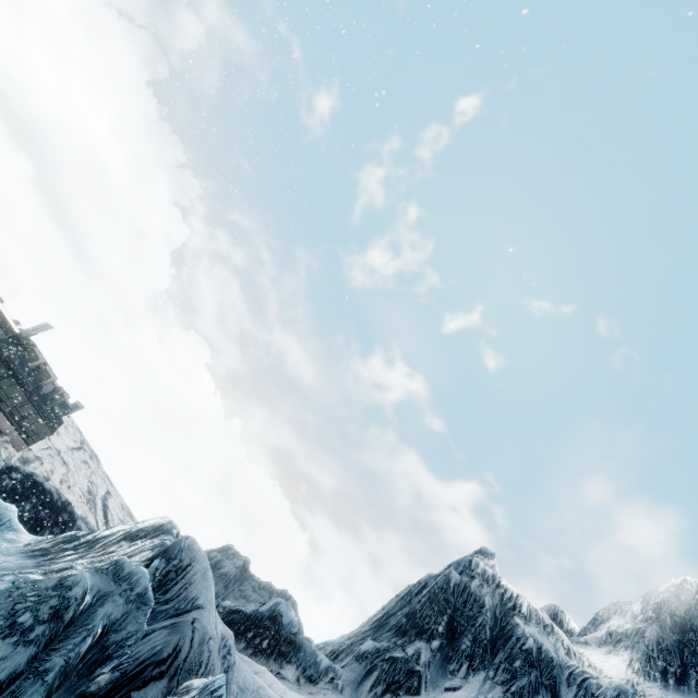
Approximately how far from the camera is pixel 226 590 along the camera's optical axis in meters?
34.3

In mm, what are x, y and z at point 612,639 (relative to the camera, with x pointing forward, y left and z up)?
(21953, -16568, -18283)

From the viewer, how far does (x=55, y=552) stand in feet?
19.5

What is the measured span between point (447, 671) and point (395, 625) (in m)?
3.18

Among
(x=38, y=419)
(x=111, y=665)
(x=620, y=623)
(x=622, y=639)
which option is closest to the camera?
(x=111, y=665)

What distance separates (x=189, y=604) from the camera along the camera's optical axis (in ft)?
18.1

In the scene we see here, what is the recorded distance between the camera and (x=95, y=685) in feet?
12.6

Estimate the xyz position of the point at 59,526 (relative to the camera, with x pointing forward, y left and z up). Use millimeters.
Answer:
(20594, 17086, -10458)

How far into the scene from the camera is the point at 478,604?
19188mm

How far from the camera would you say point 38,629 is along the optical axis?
3699 millimetres

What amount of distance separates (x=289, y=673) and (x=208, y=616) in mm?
12085

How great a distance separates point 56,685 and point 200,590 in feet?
7.94

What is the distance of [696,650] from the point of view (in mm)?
19984

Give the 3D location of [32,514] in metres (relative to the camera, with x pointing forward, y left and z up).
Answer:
(18.89, 17.15, -8.94)

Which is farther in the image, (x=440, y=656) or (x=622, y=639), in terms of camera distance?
(x=622, y=639)

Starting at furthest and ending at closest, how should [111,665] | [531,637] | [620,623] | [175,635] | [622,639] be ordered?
1. [620,623]
2. [622,639]
3. [531,637]
4. [175,635]
5. [111,665]

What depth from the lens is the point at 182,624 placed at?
4.80m

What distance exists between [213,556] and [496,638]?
1149 inches

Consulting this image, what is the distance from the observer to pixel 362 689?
569 inches

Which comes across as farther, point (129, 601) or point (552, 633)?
point (552, 633)

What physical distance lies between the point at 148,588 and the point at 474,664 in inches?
714

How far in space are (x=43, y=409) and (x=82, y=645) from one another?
33.7 meters

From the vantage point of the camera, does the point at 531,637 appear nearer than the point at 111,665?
No
